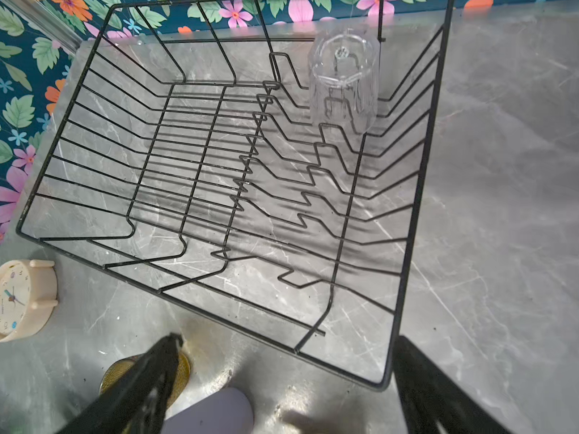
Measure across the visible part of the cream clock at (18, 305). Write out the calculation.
Actual size ≈ 12.6 cm
Edges: (16, 260), (20, 337)
Size in the image = √((20 − 16)² + (337 − 260)²) = 77 px
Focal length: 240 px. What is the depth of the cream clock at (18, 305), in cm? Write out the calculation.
Depth = focal length × actual size / size in the image = 240 × 12.6 / 77 = 39.3 cm
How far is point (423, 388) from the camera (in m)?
0.072
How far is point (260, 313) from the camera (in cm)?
31.7
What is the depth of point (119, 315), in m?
0.380
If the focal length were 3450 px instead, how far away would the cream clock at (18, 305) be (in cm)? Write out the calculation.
Depth = focal length × actual size / size in the image = 3450 × 12.6 / 77 = 564.5 cm
